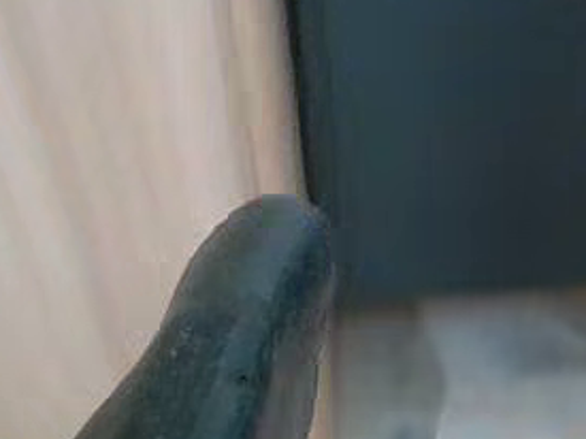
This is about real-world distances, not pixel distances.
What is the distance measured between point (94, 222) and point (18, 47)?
114 millimetres

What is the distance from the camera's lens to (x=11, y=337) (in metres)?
0.600

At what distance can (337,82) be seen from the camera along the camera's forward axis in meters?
0.675

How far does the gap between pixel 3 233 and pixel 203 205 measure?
0.119 metres

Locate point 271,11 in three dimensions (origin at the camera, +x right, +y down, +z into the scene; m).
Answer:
(-0.013, -0.135, 0.574)

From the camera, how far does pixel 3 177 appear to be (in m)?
0.526

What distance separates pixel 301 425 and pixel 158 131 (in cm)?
42.5

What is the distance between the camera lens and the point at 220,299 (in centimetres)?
8.0

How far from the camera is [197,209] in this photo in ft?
1.759

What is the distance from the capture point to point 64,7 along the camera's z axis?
46.3 cm

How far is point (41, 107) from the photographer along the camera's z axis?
497 millimetres

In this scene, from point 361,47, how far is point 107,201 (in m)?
0.234

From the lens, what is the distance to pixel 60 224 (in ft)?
1.787

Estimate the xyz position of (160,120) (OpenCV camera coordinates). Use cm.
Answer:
(-7.2, -5.5, 50.0)

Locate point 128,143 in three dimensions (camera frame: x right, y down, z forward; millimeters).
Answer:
(-91, -43, 510)

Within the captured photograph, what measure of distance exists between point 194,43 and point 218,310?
0.409m

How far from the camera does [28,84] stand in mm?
490
